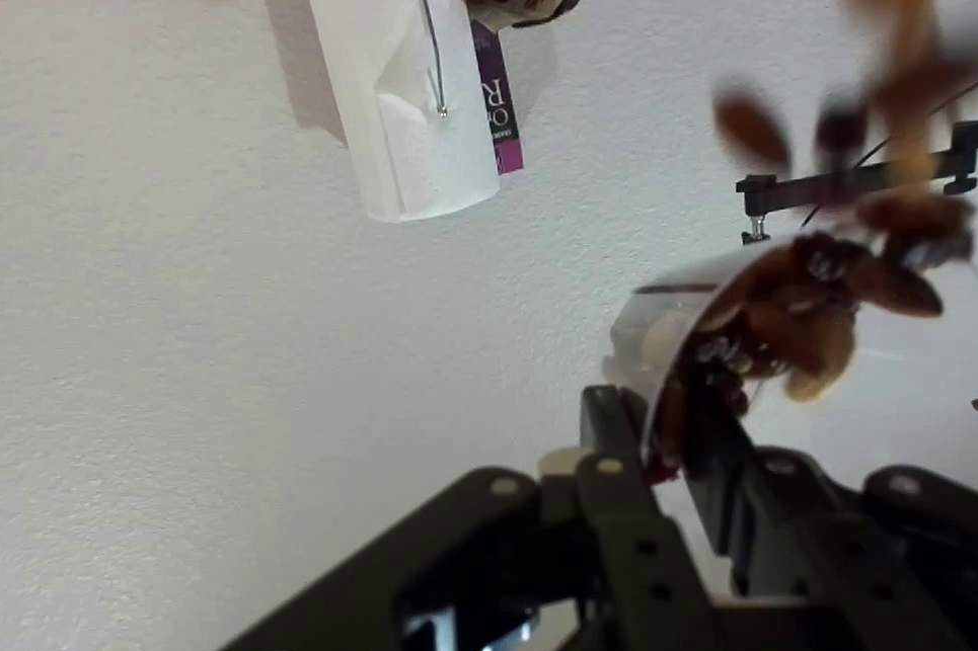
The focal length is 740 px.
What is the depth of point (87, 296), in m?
0.932
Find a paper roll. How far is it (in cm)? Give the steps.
Position in the image: (421, 150)
Edges: (339, 115), (479, 87)
Size in the image = sqrt((479 - 339)^2 + (115 - 87)^2) = 143 px
Real size: about 13.7 cm
Depth = focal length * real size / size in the image = 740 * 13.7 / 143 = 70.9 cm
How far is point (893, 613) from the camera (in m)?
0.085
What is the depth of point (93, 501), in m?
1.000
